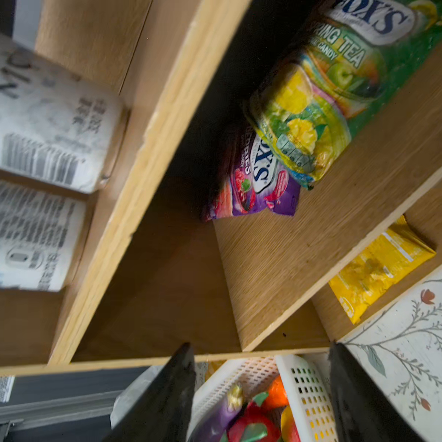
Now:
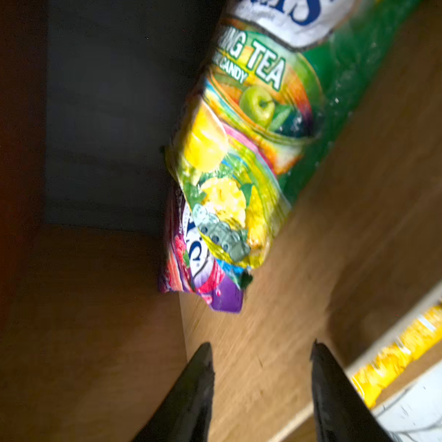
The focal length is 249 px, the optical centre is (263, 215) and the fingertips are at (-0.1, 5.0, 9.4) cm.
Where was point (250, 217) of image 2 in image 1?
[319, 146]
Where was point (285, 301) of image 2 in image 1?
[334, 201]
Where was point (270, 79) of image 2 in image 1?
[353, 60]
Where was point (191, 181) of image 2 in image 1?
[280, 118]
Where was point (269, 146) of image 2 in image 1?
[345, 101]
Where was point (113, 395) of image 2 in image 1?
[175, 274]
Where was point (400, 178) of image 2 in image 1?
[422, 124]
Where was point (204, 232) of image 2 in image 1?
[284, 153]
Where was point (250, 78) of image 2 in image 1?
[339, 57]
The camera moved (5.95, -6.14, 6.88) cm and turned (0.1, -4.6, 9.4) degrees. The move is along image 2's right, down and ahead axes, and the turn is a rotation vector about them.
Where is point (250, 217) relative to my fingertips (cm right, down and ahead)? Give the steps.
Match in image 1: (319, 146)
Lens distortion: small, but non-square pixels can throw off triangulation
Depth ≈ 13.1 cm
Right of the camera = (x - centre x) * depth / focal length = (250 - 263) * 13.1 / 249 = -0.7 cm
Down from the camera = (y - centre y) * depth / focal length = (217 - 215) * 13.1 / 249 = 0.1 cm
From the fingertips = (right, down, depth) - fingertips = (-0.7, 0.1, 13.1) - (-0.1, 5.0, 9.4) = (-0.6, -4.9, 3.7) cm
Between the fingers? no
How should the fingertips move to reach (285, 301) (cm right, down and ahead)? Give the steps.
Match in image 1: (334, 201)
Lens distortion: small
With the camera's turn undone = (334, 201) rotated by (-0.1, 4.6, -9.4) degrees = (353, 188)
Shift in y = 188 - 301 = -113 px
Pixels from centre = 188 - 215 = -27 px
Depth = (focal length * move down - pixels from centre * move ahead) / shift = (249 * (-6.14) - (-27) * 6.88) / (-113) = (-1528.86 - (-185.76)) / (-113) = -1343.1 / (-113) = 11.9 cm
Right of the camera ≈ 1.1 cm
Down from the camera ≈ 3.9 cm
From the fingertips = (right, down, depth) - fingertips = (1.1, 3.9, 11.9) - (-0.1, 5.0, 9.4) = (1.2, -1.1, 2.5) cm
Between the fingers? no
